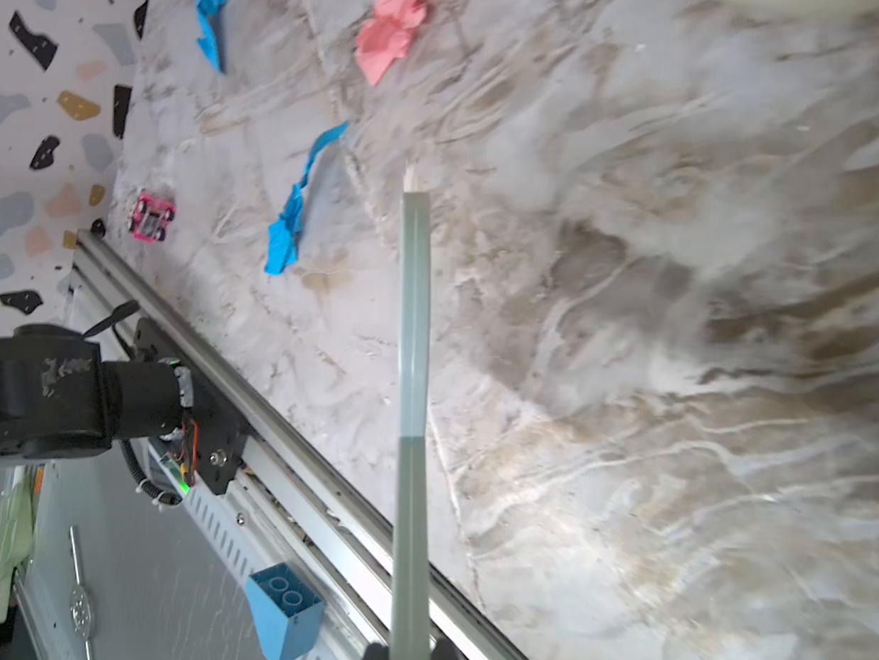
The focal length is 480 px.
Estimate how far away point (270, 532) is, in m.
0.370
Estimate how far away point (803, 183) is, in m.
0.180
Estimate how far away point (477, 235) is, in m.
0.264
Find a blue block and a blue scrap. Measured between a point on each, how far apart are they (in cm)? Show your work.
Blue block: pixel (285, 602), depth ≈ 32.4 cm
Blue scrap: pixel (285, 230), depth ≈ 34.3 cm
Gap in the image plane ≈ 24.2 cm
Depth gap = 34.3 − 32.4 = 1.9 cm
Total distance = √(gap in the image plane² + depth gap²) = √(24.2² + 1.9²) = 24.3 cm
